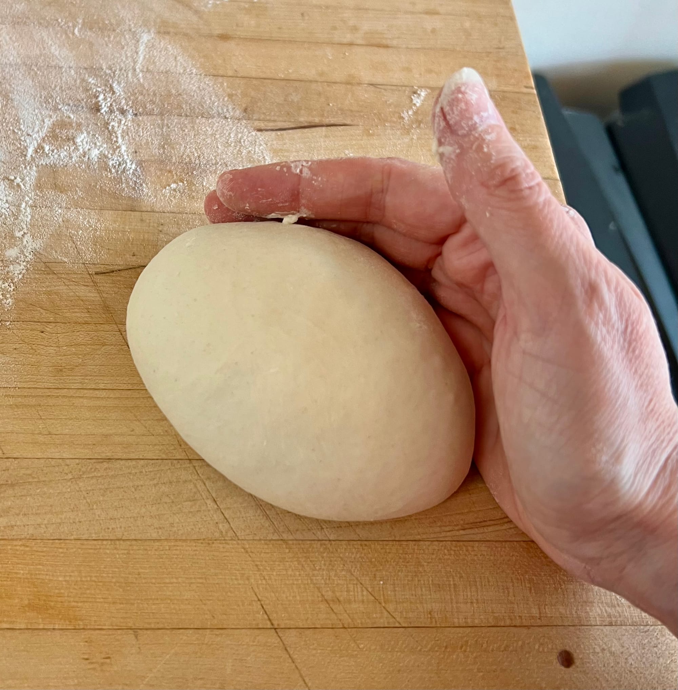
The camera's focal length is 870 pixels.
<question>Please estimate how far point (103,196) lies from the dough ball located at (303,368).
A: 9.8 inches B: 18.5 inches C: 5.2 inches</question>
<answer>C: 5.2 inches</answer>
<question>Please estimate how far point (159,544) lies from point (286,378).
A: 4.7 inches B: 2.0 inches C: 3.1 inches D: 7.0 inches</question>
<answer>C: 3.1 inches</answer>
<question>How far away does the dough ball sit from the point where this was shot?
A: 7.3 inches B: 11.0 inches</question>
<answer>B: 11.0 inches</answer>
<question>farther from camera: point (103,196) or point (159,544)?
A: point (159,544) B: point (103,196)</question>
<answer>B: point (103,196)</answer>
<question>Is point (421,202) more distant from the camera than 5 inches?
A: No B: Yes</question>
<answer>B: Yes</answer>
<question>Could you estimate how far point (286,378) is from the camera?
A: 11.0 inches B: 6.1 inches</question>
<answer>A: 11.0 inches</answer>
